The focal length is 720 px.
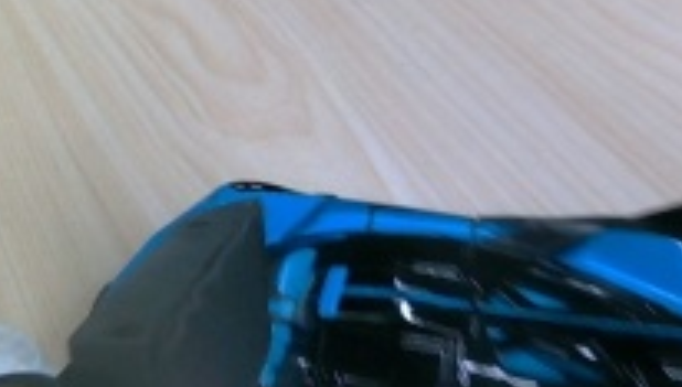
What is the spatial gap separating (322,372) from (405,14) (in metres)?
0.149

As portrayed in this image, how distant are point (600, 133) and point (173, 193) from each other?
0.417 feet

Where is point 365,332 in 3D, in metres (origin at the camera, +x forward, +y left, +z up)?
(0.145, -0.005, -0.028)

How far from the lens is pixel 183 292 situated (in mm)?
79

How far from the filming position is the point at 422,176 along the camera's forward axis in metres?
0.207

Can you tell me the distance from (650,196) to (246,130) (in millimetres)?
123

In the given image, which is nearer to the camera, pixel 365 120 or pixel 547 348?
pixel 547 348

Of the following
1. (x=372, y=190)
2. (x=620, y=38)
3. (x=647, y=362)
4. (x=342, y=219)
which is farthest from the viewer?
(x=620, y=38)

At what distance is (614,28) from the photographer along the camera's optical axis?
0.232m

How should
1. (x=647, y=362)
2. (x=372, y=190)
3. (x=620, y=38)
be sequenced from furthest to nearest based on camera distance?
1. (x=620, y=38)
2. (x=372, y=190)
3. (x=647, y=362)

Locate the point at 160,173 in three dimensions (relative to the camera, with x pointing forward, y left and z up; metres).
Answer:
(0.225, 0.053, 0.006)

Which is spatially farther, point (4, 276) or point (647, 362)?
point (4, 276)

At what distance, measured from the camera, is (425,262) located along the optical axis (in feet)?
0.508

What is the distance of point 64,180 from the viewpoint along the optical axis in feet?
0.754

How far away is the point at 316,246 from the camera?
0.166m

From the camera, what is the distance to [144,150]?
9.12 inches

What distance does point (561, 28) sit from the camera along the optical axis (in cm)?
23.6

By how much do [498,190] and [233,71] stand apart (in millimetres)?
102

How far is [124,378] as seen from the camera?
0.068 metres

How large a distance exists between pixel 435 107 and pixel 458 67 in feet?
0.063

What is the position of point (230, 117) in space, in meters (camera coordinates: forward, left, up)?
(0.235, 0.034, 0.024)

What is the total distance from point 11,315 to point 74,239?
26 mm
